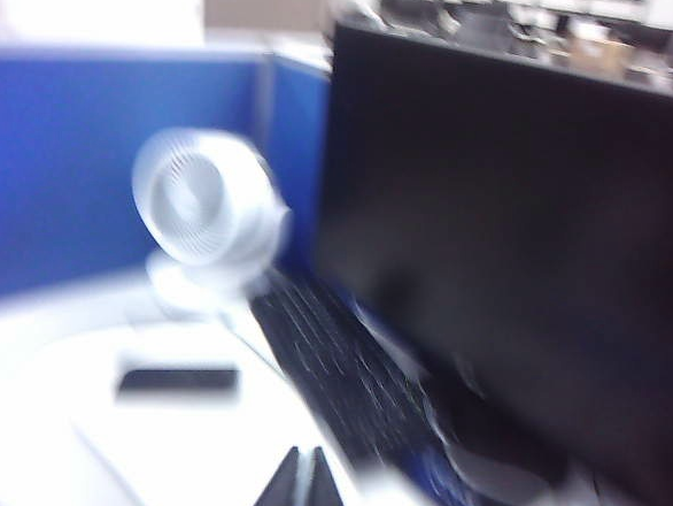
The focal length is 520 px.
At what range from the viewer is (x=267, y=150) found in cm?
102.2

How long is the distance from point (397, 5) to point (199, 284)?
3276mm

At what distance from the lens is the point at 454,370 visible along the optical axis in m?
0.622

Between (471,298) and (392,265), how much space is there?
0.386 feet

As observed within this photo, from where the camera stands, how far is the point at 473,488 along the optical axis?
609mm

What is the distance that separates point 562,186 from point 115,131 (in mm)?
727

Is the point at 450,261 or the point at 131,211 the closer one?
the point at 450,261

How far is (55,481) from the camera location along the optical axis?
0.617m

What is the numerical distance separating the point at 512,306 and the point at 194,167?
554 millimetres

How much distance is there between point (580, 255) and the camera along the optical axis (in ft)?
1.488

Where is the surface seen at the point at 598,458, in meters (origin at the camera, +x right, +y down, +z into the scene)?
(0.256, 0.200, 0.507)

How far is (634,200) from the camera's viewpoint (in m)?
0.406

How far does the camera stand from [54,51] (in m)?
0.772

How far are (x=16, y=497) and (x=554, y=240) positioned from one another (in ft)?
2.081

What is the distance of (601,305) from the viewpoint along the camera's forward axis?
1.484 ft

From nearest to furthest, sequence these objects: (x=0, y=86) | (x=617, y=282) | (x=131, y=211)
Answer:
1. (x=617, y=282)
2. (x=0, y=86)
3. (x=131, y=211)

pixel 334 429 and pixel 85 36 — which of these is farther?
pixel 85 36

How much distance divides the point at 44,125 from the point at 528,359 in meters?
0.762

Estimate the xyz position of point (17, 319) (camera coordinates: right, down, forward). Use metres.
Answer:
(-0.512, 0.106, 0.862)

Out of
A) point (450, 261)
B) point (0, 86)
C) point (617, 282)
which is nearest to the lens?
point (617, 282)

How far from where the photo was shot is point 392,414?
65.3 centimetres

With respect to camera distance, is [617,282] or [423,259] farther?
[423,259]

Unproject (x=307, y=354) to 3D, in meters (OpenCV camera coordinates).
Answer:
(-0.042, 0.145, 0.749)
